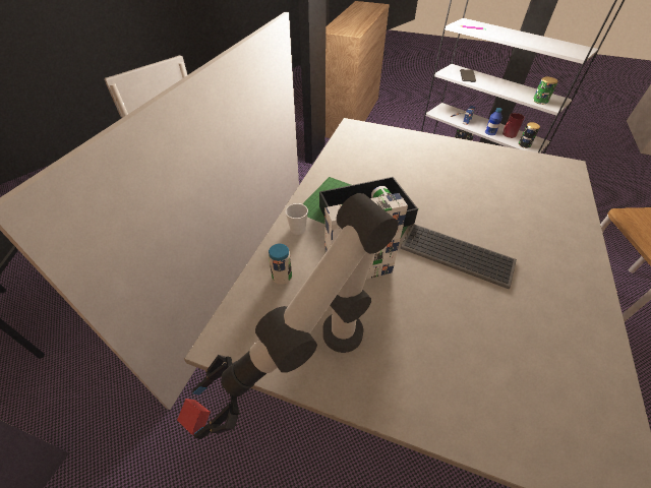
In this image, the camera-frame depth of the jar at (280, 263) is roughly 1.040 m.
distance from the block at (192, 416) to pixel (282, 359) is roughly 0.292 m
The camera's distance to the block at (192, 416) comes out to 0.765 m.
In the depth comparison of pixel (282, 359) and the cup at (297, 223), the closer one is pixel (282, 359).
